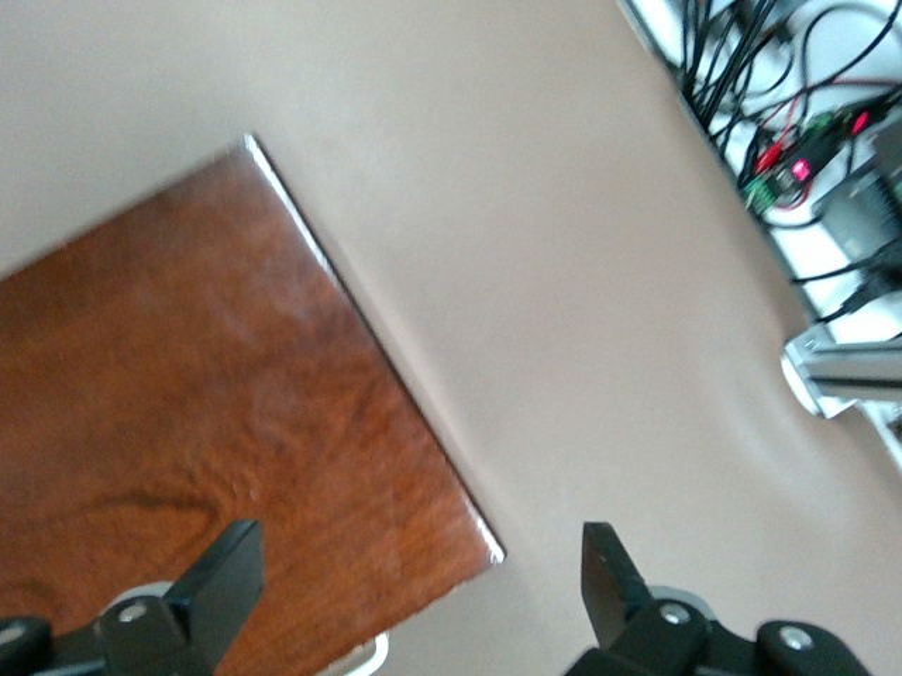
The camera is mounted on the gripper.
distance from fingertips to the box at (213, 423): 0.159 metres
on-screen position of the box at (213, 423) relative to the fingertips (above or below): above
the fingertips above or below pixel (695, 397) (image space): below
